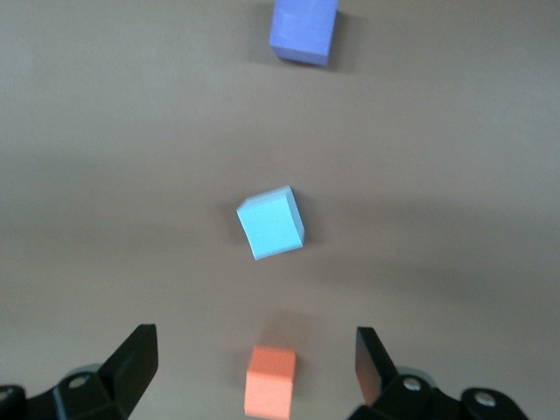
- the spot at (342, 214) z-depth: 44 centimeters
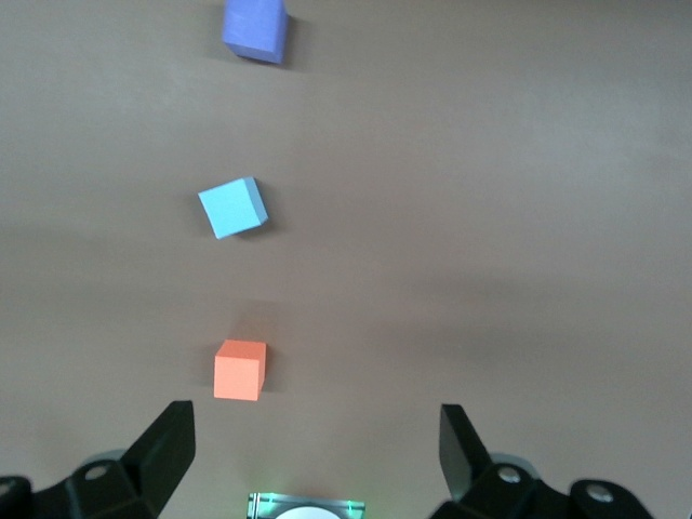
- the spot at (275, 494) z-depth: 69 centimeters
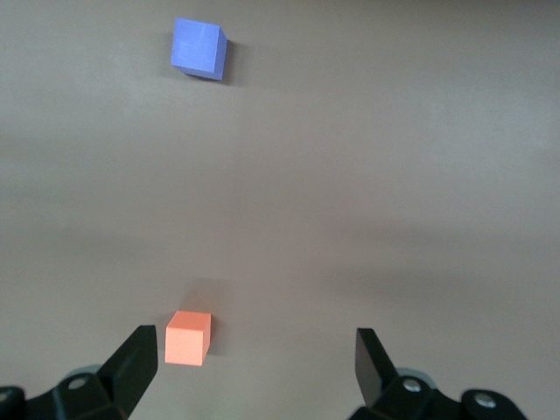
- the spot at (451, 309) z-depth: 59 centimeters
